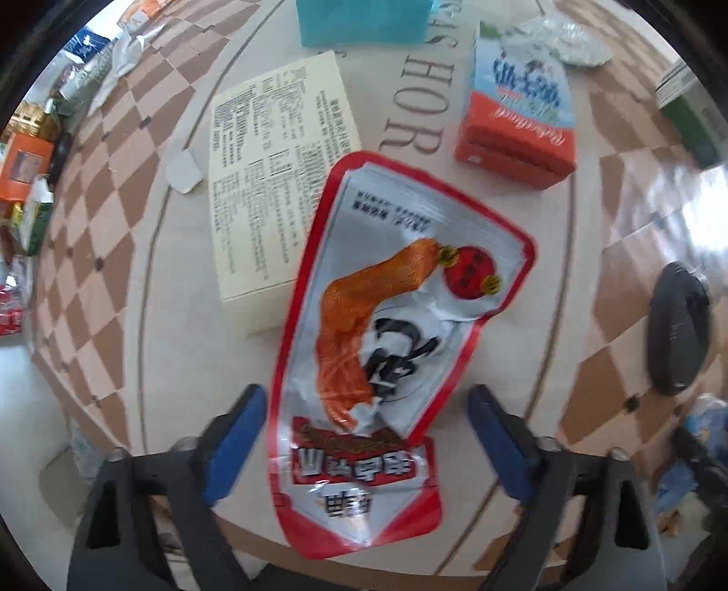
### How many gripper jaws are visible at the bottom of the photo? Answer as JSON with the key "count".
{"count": 2}

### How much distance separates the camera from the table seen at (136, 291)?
0.139 m.

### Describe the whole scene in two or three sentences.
A gripper reaches over a tabletop printed with a brown and beige diamond pattern around a pale central area. A silver packet with a red border lies in the middle, partly over a cream box covered in small print. Cartons, wrappers and other small items are scattered around the edges.

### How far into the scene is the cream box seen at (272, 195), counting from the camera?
0.126 m.

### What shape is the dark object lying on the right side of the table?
It is a rounded, elongated oval.

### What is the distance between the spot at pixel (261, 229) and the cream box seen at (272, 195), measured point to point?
0.019 m.

